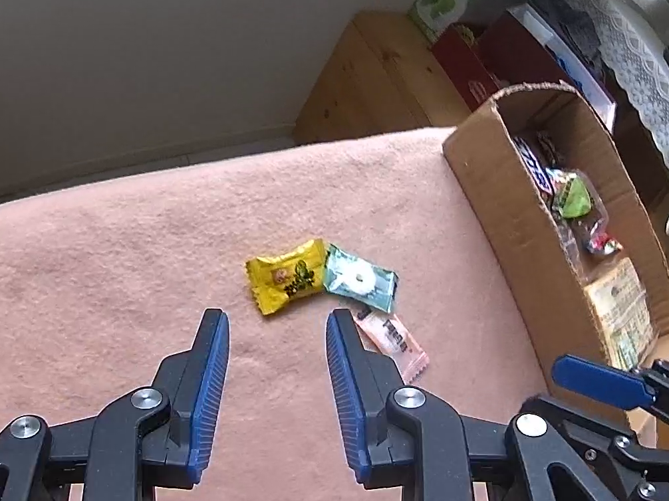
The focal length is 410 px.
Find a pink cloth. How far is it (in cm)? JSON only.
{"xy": [165, 243], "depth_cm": 19.6}
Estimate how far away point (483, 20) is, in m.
0.711
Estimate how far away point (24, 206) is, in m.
0.184
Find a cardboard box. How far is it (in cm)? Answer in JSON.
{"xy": [486, 165], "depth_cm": 24.3}
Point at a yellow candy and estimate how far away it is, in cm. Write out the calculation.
Position in the image: (290, 276)
Opposite edges: (251, 289), (324, 266)
Size in the image = √((324 - 251)² + (289 - 266)²) = 77 px
Real size ≈ 4.0 cm
Distance = focal length · real size / size in the image = 410 · 4.0 / 77 = 21.3 cm
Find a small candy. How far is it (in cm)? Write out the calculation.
Position in the image: (353, 276)
Opposite edges: (352, 298), (366, 260)
Size in the image = √((366 - 352)² + (298 - 260)²) = 40 px
Real size ≈ 2.2 cm
Distance = focal length · real size / size in the image = 410 · 2.2 / 40 = 22.6 cm
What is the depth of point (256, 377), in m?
0.184
